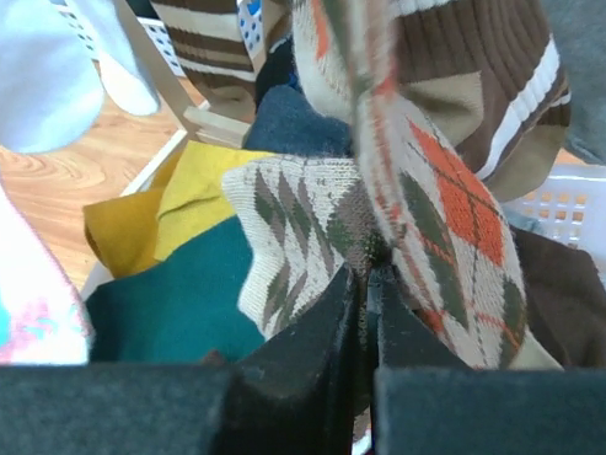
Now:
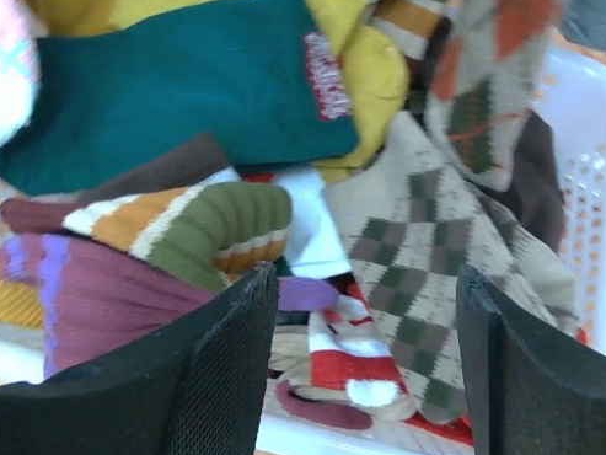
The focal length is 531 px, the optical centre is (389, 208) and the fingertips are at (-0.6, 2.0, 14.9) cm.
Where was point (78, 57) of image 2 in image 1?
[133, 293]
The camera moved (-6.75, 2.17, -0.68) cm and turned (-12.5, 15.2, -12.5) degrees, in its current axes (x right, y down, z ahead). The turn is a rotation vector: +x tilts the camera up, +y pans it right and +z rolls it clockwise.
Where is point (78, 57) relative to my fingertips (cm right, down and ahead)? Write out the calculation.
Match in image 1: (133, 293)
Lens distortion: small
Without the rotation = (133, 293) rotated by (12.5, -15.2, 12.5) degrees = (-73, 96)
Shift in x = -73 − 78 = -151 px
Pixels from centre = -73 − 389 = -462 px
Depth = (focal length × move right − pixels from centre × move ahead) ÷ shift = (531 × (-6.75) − (-462) × (-0.68)) ÷ (-151) = (-3584.25 − 314.16) ÷ (-151) = -3898.41 ÷ (-151) = 25.8 cm
Right of the camera ≈ -15.3 cm
Down from the camera ≈ -7.4 cm
Offset = (right, down, depth) − fingertips = (-15.3, -7.4, 25.8) − (-0.6, 2.0, 14.9) = (-14.7, -9.4, 10.9) cm
Between the fingers? no
